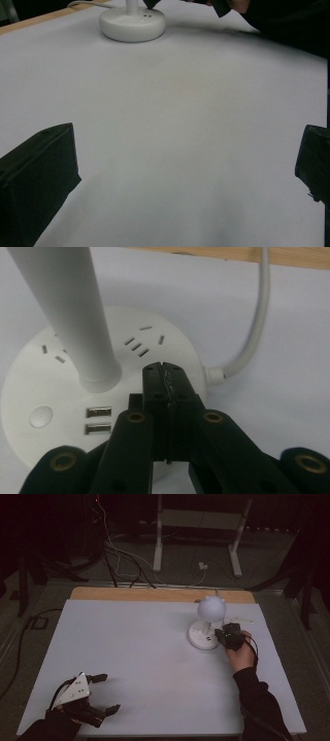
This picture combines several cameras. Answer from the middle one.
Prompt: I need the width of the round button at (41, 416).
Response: about 1.2 cm

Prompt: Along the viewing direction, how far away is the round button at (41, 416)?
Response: about 11.7 cm

